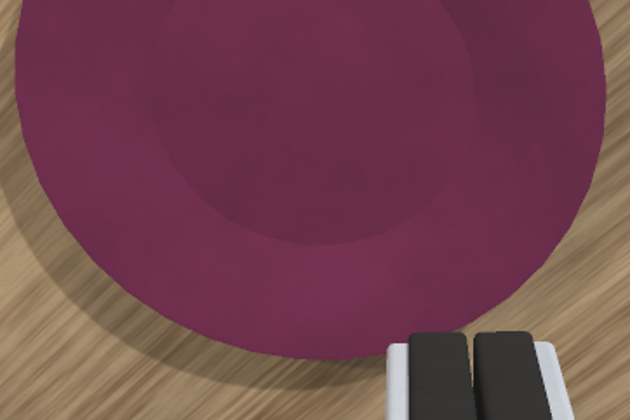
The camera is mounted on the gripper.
(1) Looking at this frame, how far are the fingertips from the plate near column 310, row 81?
Solution: 23.5 cm
